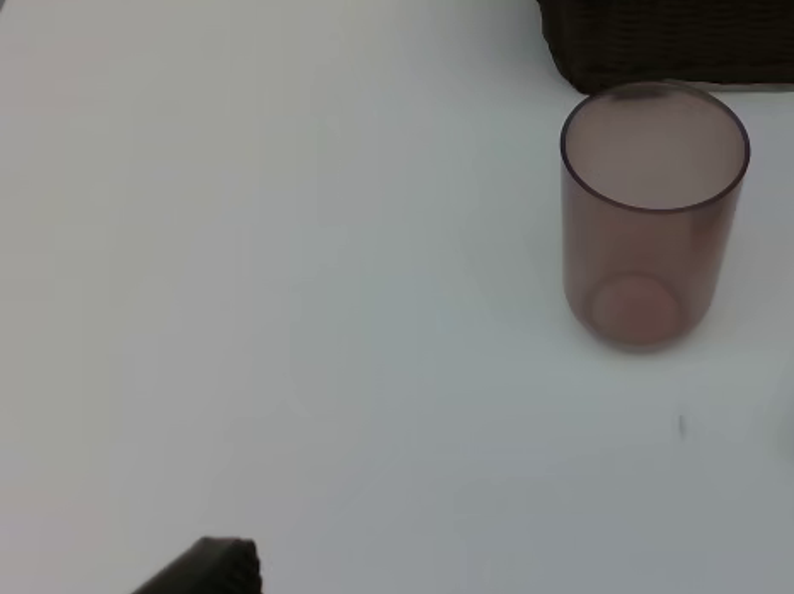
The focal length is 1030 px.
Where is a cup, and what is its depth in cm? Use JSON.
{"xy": [655, 213], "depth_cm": 36.5}
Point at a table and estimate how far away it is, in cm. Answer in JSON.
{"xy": [307, 322], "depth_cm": 46.2}
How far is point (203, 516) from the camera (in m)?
0.40
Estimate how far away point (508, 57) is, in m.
0.57
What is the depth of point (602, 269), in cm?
40.5
